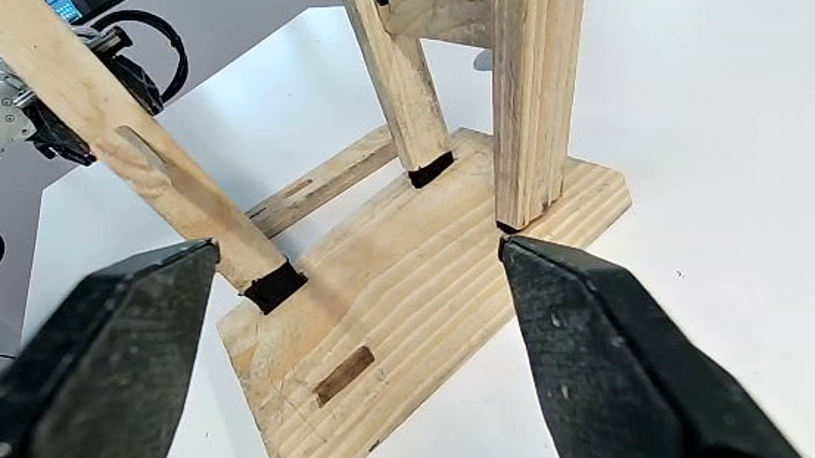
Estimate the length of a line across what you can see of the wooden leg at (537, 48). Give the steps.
Actual size ≈ 3.2 cm
Opposite edges: (495, 48), (576, 48)
Apparent size = 576 − 495 = 81 px
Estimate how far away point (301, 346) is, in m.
0.26
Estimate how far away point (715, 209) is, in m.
0.23
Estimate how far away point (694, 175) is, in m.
0.25
